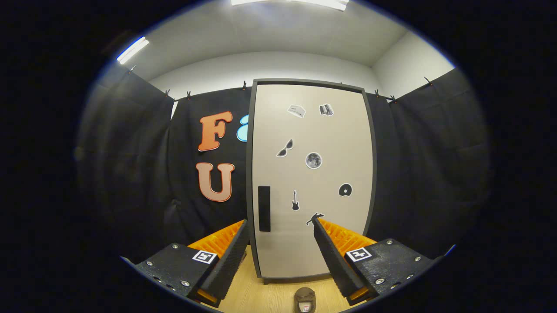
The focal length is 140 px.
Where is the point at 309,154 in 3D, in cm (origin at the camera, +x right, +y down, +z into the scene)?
(7.1, -2.4, 36.8)

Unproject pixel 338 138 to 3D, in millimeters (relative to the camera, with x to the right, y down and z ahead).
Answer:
(157, -76, 369)

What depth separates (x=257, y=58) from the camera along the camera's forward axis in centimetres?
113.7

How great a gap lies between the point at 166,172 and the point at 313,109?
1.07 meters

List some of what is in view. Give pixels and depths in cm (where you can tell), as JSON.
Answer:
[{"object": "light wooden floor", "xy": [261, 295]}, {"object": "brown shoe", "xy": [304, 299]}, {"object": "shoe cabinet", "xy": [311, 174], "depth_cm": 36.6}]

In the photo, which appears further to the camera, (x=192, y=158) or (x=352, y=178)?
(x=192, y=158)

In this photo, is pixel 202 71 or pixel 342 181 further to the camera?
pixel 202 71

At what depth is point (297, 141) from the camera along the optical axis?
37.0 centimetres

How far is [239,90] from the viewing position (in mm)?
943

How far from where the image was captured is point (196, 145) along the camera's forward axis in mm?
883

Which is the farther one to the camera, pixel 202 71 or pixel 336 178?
pixel 202 71

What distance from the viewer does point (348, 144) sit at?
0.37 m

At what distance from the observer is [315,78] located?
111.0cm

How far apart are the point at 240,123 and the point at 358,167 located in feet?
2.57

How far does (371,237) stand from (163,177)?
5.486 feet

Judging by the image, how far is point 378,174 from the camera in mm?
859

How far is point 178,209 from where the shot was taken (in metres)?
0.79

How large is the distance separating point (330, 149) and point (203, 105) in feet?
3.45
